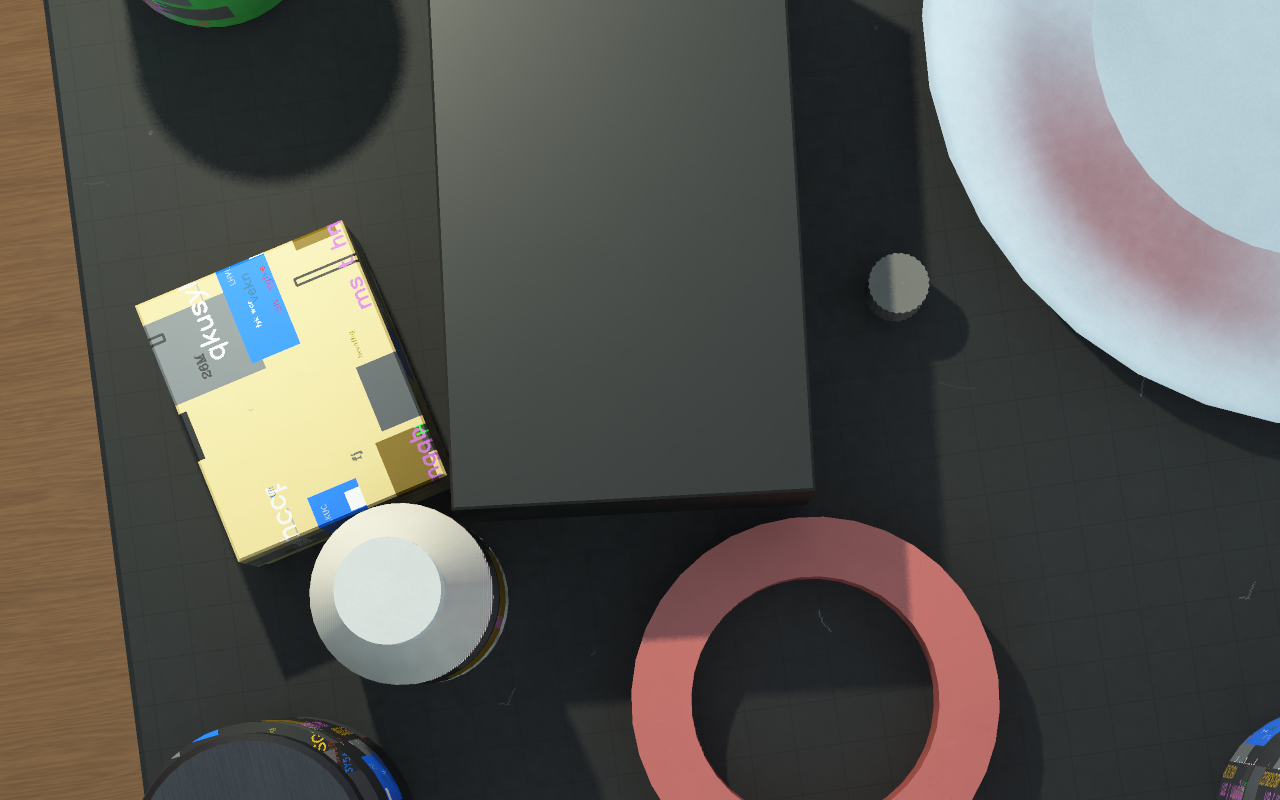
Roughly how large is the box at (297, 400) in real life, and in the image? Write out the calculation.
Real size ~ 8.5 cm
Edges: (241, 262), (347, 520)
Size in pixels = sqrt((347 - 241)**2 + (520 - 262)**2) = 279 px
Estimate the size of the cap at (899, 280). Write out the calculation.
Real size ~ 2.1 cm
Edges: (881, 317), (911, 257)
Size in pixels = sqrt((911 - 881)**2 + (317 - 257)**2) = 67 px
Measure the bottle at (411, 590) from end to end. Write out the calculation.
Real size ~ 5.2 cm
Edges: (367, 678), (448, 517)
Size in pixels = sqrt((448 - 367)**2 + (678 - 517)**2) = 180 px
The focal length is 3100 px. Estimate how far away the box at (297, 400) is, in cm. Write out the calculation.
Depth = focal length * real size / size in pixels = 3100 * 8.5 / 279 = 94.4 cm
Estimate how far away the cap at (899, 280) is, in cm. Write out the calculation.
Depth = focal length * real size / size in pixels = 3100 * 2.1 / 67 = 97.2 cm
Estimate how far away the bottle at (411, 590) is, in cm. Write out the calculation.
Depth = focal length * real size / size in pixels = 3100 * 5.2 / 180 = 89.6 cm
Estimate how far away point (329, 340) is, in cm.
93.8
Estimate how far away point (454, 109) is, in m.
0.92
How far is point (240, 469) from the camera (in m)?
0.94
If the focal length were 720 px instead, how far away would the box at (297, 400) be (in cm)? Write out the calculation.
Depth = focal length * real size / size in pixels = 720 * 8.5 / 279 = 21.9 cm
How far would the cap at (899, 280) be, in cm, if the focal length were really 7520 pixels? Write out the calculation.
Depth = focal length * real size / size in pixels = 7520 * 2.1 / 67 = 235.7 cm
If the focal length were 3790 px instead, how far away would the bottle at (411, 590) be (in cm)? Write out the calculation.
Depth = focal length * real size / size in pixels = 3790 * 5.2 / 180 = 109.5 cm
